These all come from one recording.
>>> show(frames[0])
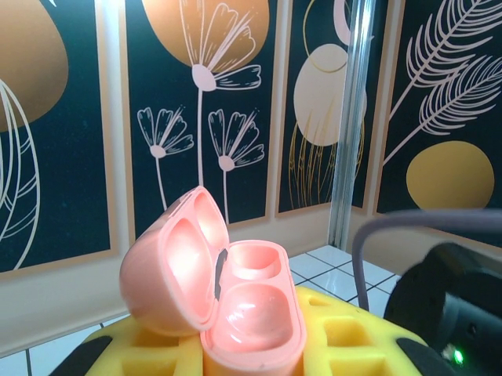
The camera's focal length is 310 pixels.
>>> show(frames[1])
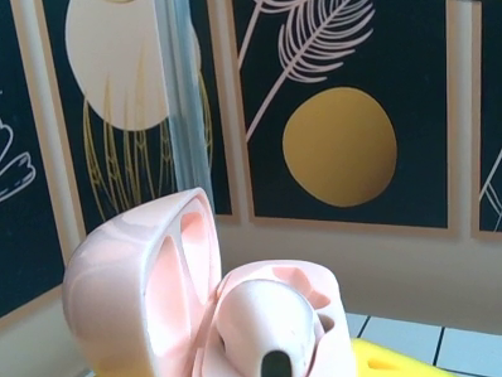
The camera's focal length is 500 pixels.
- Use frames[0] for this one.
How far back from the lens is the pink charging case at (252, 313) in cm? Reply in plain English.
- Judging by eye, the pink charging case at (252, 313) is 7.3 centimetres from the camera.
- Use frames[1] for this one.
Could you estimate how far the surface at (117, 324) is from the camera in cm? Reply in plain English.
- Looking through the camera, the surface at (117, 324) is about 6.4 centimetres away.
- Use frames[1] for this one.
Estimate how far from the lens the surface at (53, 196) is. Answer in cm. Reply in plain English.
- The camera is separated from the surface at (53, 196) by 62.5 centimetres.
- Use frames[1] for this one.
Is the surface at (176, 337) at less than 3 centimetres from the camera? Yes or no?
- no
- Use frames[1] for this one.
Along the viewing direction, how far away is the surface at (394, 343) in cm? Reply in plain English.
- The camera is separated from the surface at (394, 343) by 63.0 centimetres.
